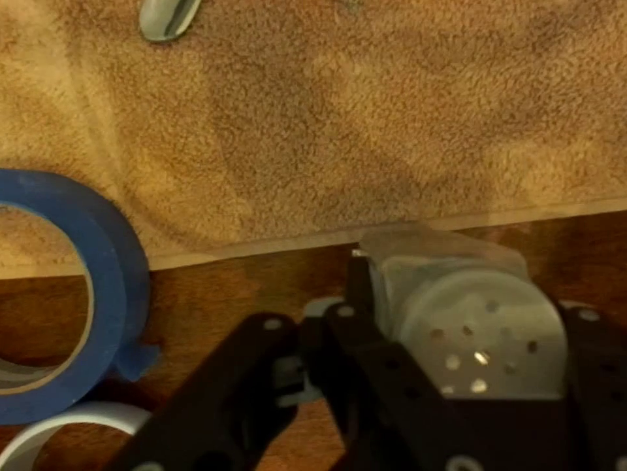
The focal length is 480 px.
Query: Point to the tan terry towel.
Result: x=312, y=131
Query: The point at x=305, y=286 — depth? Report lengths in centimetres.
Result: 22.4 cm
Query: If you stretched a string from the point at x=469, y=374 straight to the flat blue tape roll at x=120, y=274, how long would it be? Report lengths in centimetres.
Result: 14.4 cm
